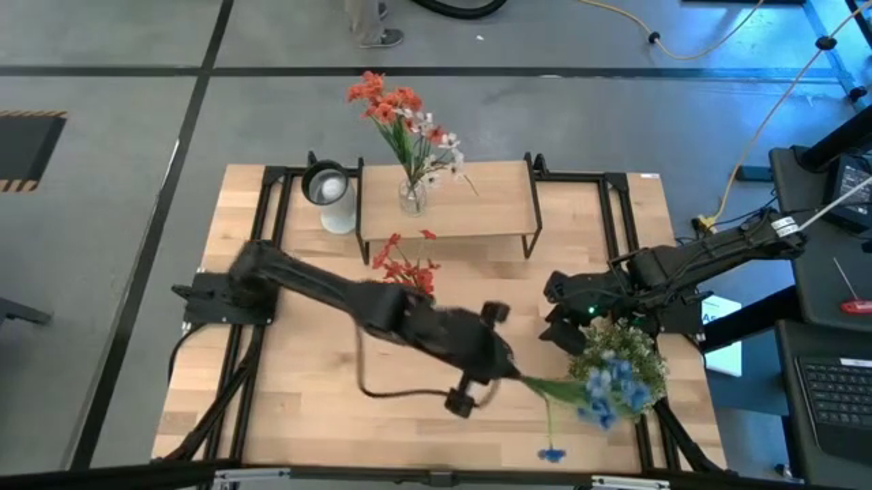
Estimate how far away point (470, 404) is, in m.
0.64
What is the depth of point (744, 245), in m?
0.69
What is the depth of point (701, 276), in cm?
83.8
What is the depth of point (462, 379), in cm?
66.8
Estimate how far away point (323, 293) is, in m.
0.62
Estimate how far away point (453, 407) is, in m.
0.64
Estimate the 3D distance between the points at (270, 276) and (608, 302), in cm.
53.5
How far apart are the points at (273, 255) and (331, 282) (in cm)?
9.8
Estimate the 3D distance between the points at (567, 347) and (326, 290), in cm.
43.3
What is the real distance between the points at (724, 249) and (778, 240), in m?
0.08
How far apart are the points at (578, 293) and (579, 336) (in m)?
0.11
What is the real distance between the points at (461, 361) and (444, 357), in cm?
2.6
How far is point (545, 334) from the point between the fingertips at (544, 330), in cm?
4.7
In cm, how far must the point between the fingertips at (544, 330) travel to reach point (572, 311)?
10.6
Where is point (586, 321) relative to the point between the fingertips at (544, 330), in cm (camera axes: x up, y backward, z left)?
3.2, 8.5, -5.8
